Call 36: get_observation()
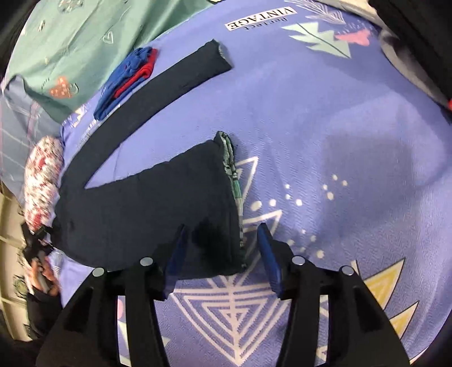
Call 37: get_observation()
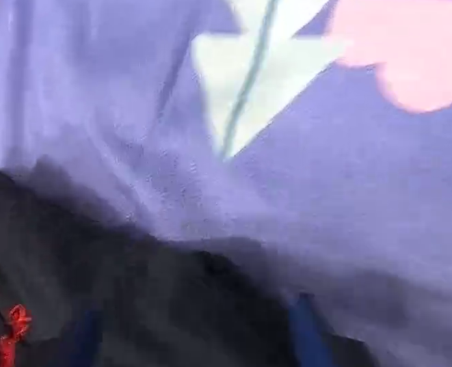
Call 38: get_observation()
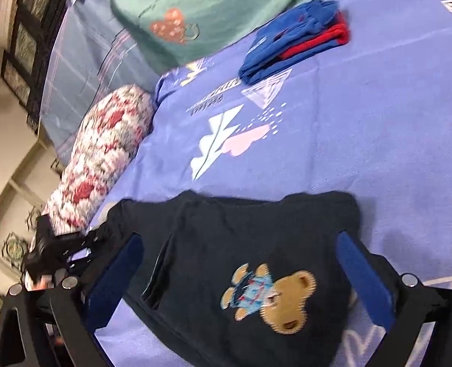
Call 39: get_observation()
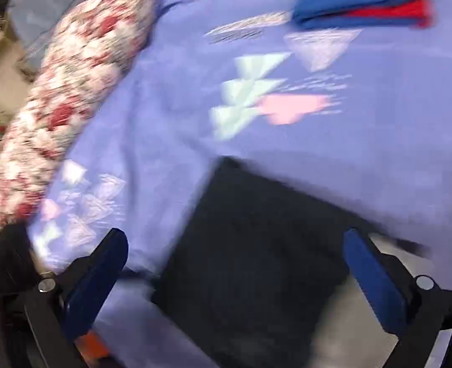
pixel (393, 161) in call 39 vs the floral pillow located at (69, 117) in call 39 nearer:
Pixel (393, 161) in call 39
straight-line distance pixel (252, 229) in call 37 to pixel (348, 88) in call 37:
67 millimeters
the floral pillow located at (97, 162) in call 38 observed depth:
665 millimeters
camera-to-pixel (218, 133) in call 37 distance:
187 millimeters
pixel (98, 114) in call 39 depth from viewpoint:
586 millimeters
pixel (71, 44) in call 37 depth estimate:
285 millimeters
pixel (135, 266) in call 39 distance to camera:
321 millimeters
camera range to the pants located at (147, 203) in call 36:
183 millimeters
